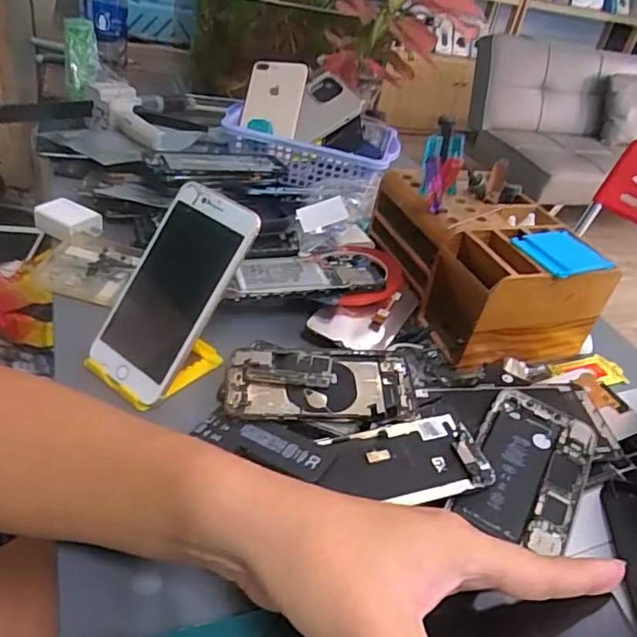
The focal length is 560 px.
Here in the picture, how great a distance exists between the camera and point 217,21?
0.941 m

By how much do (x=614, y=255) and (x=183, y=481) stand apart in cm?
260.3

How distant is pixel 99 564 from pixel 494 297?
33.4 cm

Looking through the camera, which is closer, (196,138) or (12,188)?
(196,138)

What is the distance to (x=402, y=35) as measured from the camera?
2.639 ft

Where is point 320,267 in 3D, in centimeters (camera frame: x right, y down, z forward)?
(0.2, -4.8, 53.7)

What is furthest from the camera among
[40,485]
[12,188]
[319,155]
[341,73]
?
[12,188]

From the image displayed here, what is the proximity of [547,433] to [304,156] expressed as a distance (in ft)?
1.500

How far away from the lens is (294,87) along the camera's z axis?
78.7cm

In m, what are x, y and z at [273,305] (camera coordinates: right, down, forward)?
(-0.042, -0.012, 0.525)

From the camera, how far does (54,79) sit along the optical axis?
3.043 feet

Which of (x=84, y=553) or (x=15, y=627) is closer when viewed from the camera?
(x=84, y=553)

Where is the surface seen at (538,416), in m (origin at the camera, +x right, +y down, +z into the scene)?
(0.166, 0.073, 0.424)

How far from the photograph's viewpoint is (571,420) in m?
0.419

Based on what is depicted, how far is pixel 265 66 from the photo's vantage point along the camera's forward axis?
75.6 cm

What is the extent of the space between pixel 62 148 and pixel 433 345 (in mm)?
506

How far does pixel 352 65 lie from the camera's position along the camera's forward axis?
2.628 feet

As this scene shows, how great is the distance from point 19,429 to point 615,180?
41.47 inches

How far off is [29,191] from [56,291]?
1.816m

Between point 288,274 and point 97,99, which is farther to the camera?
point 97,99

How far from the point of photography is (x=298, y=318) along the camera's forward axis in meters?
0.520

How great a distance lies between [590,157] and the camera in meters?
2.303

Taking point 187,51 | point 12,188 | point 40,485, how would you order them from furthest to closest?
point 12,188 > point 187,51 > point 40,485
